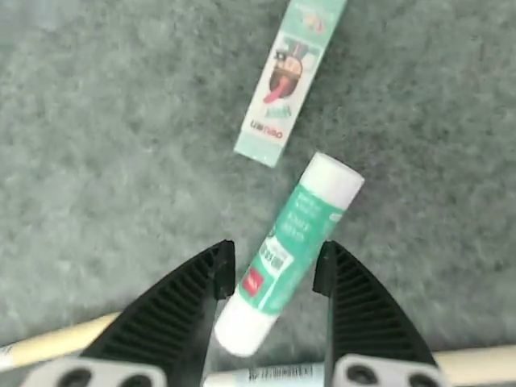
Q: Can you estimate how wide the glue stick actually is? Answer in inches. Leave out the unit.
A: 0.7
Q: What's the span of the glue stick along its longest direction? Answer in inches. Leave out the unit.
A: 3.3
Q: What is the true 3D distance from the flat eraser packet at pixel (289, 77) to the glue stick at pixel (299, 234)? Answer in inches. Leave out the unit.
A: 2.1
